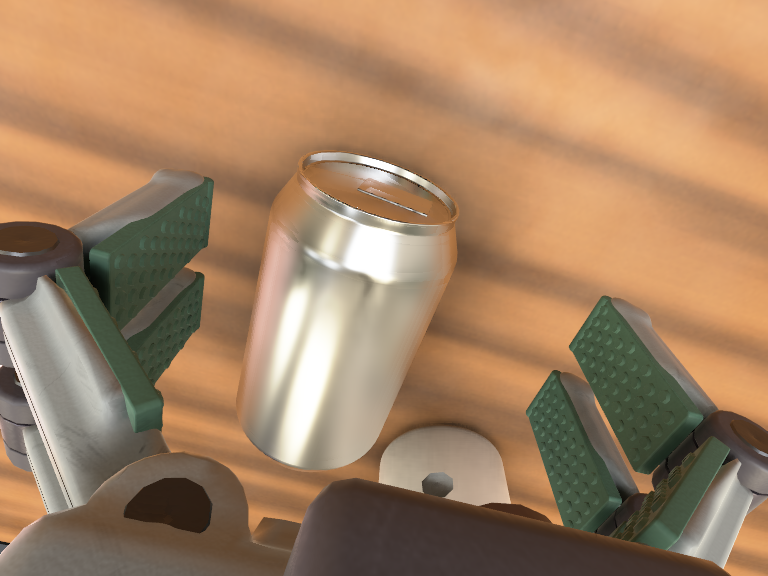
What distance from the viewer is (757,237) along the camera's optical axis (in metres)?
0.183

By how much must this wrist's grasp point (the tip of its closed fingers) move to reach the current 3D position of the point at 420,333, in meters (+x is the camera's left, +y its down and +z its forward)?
(-0.011, 0.009, 0.019)

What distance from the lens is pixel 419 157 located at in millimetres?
174

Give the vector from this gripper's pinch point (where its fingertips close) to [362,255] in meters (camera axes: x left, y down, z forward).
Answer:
(0.008, -0.016, -0.010)

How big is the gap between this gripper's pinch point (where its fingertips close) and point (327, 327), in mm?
20

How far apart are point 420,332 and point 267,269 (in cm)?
5.6

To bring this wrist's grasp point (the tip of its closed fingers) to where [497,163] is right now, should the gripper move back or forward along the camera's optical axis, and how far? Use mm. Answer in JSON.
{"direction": "forward", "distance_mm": 37}

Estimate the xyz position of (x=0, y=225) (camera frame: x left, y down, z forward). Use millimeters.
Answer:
(64, -11, 75)

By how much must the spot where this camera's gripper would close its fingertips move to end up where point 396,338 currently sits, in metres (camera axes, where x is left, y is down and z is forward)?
(-0.002, 0.010, 0.009)

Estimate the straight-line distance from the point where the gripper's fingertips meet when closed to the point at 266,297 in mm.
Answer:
43

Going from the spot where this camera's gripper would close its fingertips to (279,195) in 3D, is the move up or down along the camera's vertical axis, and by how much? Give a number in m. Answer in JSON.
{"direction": "up", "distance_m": 0.037}

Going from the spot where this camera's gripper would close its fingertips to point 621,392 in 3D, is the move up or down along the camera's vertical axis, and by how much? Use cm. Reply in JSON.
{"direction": "down", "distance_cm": 1.9}

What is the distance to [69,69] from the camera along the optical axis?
0.536 feet

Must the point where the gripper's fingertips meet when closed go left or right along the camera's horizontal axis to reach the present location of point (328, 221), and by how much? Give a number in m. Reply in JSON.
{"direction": "left", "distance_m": 0.018}

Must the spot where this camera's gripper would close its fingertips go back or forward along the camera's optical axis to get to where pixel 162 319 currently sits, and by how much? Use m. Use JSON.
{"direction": "back", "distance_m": 0.024}

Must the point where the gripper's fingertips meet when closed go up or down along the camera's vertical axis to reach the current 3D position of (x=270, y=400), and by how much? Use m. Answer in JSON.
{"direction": "down", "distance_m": 0.034}

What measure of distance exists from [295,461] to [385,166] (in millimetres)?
118

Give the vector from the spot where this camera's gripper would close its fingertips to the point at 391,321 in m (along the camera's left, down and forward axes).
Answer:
(0.000, 0.004, 0.002)

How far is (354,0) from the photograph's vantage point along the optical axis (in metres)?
0.148

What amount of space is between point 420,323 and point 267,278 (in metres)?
0.052
